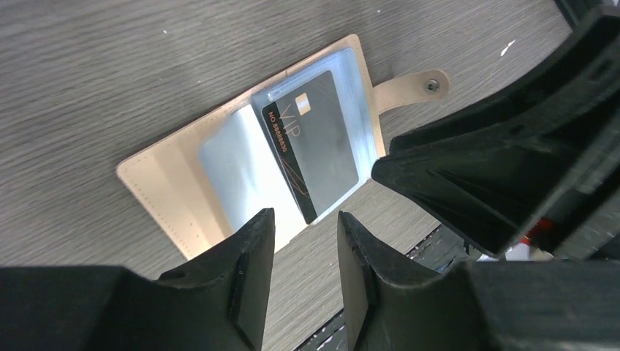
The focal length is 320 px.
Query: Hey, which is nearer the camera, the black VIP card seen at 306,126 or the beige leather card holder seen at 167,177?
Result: The beige leather card holder.
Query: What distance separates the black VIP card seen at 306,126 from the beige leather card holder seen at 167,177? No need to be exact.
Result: 82 mm.
